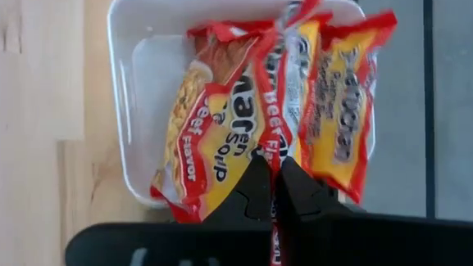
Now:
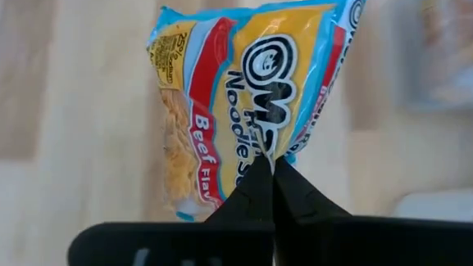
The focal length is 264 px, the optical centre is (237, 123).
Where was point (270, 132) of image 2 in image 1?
moved
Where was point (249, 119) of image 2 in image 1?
moved
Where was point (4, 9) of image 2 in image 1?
out of view
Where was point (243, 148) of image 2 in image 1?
moved
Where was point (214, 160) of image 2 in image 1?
moved
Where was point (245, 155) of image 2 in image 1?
moved
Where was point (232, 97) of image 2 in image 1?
moved
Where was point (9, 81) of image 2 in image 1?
out of view
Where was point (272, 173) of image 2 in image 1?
on the gripper
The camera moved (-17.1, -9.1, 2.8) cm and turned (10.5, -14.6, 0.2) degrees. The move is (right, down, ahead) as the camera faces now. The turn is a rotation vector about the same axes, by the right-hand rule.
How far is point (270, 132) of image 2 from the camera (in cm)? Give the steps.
Match in image 1: it moved, so can't triangulate
Depth by eye ~ 9.5 cm
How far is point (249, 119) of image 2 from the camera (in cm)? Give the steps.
Match in image 1: it moved, so can't triangulate
Depth by eye ~ 10.2 cm
